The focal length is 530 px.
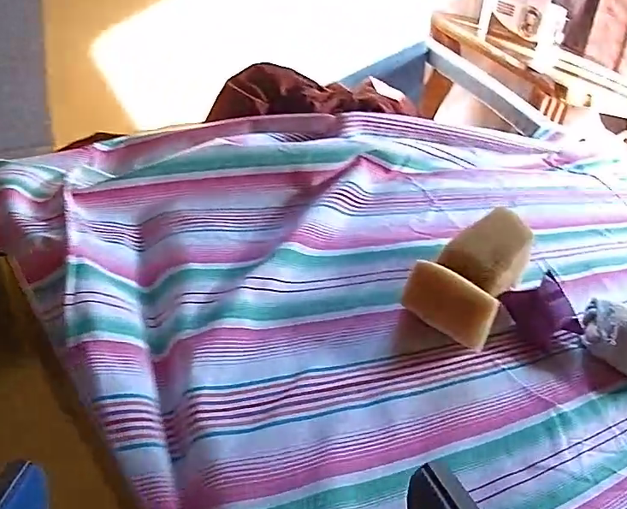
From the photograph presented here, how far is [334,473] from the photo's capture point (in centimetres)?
25.4

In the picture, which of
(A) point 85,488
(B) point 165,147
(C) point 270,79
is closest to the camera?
(A) point 85,488

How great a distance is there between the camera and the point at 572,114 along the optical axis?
3.644 feet

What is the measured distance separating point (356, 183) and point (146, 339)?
244 millimetres

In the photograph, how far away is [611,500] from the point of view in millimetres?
268

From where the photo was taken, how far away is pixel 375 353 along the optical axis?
0.331 meters

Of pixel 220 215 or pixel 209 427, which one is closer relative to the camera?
pixel 209 427

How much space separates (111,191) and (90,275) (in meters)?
0.121

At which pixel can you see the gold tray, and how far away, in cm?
(58,405), 25.6 cm

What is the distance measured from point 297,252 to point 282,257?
0.017 m

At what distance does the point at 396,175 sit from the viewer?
1.713ft

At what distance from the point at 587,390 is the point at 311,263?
9.03 inches

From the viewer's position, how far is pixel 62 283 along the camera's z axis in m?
0.307

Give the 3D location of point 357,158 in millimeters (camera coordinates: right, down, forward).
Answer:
(43, -91, 494)

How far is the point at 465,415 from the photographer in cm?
30.5

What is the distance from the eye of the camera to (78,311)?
11.48 inches

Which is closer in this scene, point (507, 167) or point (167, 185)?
point (167, 185)

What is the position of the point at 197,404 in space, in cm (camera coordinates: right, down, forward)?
(-6.2, 8.0, 26.9)
